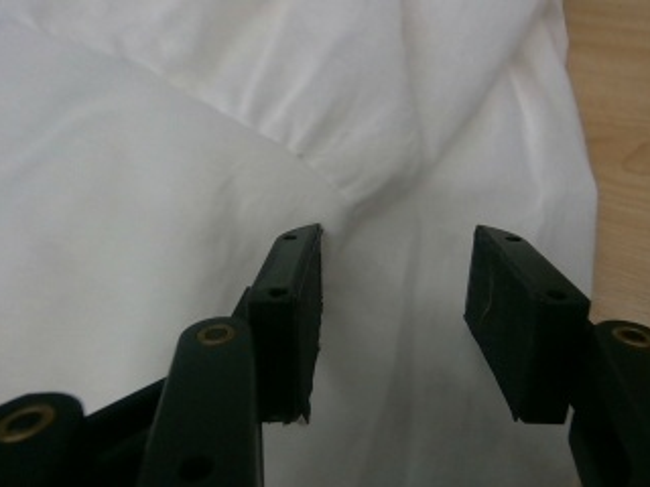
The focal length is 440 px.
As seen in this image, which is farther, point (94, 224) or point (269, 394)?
point (94, 224)

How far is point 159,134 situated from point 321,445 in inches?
4.22

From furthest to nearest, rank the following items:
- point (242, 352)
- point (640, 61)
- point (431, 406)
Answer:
point (640, 61) → point (431, 406) → point (242, 352)

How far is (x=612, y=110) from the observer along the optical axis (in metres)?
0.149

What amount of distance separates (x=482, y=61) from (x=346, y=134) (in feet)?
0.156

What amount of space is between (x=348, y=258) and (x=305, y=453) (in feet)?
0.142

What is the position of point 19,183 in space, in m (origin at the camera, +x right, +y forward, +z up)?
(-0.103, 0.156, 0.020)

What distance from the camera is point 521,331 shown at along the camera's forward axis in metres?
0.072

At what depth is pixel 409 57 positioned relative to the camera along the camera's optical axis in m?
0.125

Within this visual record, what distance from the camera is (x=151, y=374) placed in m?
0.107

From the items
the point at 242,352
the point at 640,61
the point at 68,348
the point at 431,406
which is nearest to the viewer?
the point at 242,352

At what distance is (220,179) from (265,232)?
0.024 metres

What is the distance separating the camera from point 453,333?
9.2cm

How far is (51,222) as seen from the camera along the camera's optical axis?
0.473ft

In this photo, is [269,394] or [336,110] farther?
[336,110]

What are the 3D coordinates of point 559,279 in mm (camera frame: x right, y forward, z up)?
(40, 73, -6)

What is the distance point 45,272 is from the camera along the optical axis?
0.135 metres

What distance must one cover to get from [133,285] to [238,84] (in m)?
0.068

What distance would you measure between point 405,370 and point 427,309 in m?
0.014

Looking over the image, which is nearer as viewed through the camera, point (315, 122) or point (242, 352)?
point (242, 352)

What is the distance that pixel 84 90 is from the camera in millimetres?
168

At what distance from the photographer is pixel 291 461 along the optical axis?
0.089 metres

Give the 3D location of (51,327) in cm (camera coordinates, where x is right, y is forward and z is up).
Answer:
(-7.4, 12.4, -2.3)
